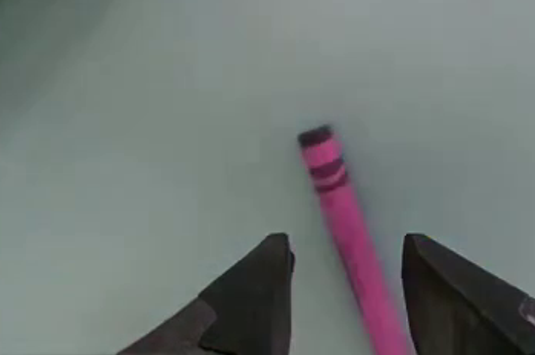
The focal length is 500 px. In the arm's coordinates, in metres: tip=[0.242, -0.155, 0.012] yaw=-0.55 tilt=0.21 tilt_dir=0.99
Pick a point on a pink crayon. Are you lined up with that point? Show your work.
Pink crayon: at (356, 260)
Where the gripper would land: (346, 259)
Gap right in the picture ≈ 0.002 m
Gap up in the picture ≈ 0.001 m
Picture right, in the arm's axes = (cos(yaw), sin(yaw)) = (cos(-0.55), sin(-0.55)) = (0.853, -0.523)
Picture up, in the arm's axes = (-sin(yaw), cos(yaw)) = (0.523, 0.853)
Move = gap right × picture right + gap up × picture up = 0.002 × (0.853, -0.523) + 0.001 × (0.523, 0.853) = (0.002, 0.000) m
New position = tip + move = (0.242, -0.155) + (0.002, 0.000) = (0.244, -0.155) m
Distance to move = √(0.002² + 0.000²) = 0.002 m
Lined up (within 0.02 m)? 0.002 < 0.02, so yes
